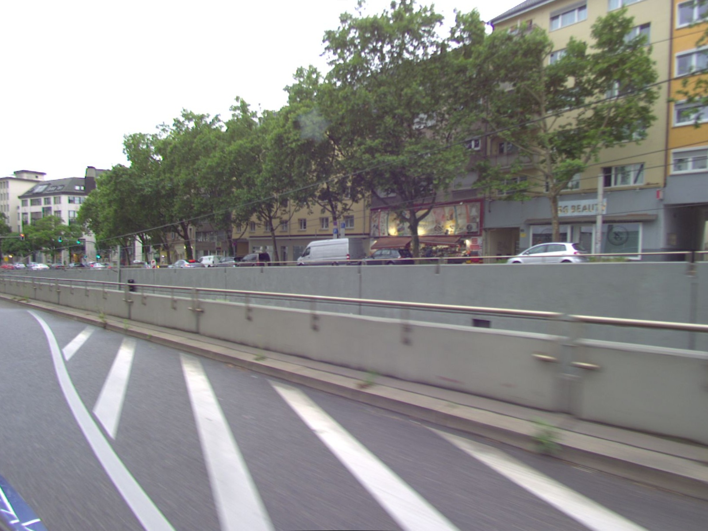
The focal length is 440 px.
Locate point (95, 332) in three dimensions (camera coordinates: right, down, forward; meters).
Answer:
(-5.79, 1.45, 9.78)

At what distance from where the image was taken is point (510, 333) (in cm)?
1272

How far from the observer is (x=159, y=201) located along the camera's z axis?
54.9 metres

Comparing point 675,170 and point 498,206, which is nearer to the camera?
point 675,170

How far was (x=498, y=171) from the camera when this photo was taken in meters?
27.3

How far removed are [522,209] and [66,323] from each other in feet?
98.1

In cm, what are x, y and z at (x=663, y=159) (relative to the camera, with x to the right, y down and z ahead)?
(1839, -610, 2663)

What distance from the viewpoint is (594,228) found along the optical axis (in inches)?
1158

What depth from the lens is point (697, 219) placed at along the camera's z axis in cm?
3412

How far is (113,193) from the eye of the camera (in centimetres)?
5378

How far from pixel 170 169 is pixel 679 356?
50.8 meters

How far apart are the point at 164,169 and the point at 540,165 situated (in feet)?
136

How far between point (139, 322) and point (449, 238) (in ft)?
98.9

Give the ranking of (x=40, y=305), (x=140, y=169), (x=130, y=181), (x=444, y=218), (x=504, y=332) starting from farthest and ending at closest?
(x=140, y=169), (x=130, y=181), (x=444, y=218), (x=40, y=305), (x=504, y=332)

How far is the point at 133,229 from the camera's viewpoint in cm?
6685

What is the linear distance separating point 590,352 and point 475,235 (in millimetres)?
24997

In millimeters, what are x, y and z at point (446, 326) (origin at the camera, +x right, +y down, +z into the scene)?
(2974, 1902, 14217)

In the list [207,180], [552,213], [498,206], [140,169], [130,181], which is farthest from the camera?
[140,169]

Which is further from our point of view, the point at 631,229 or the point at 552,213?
the point at 631,229

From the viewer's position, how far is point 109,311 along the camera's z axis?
1152cm

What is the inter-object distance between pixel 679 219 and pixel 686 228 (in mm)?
2912

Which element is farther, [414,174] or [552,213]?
[414,174]

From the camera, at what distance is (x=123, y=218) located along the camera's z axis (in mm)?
67002
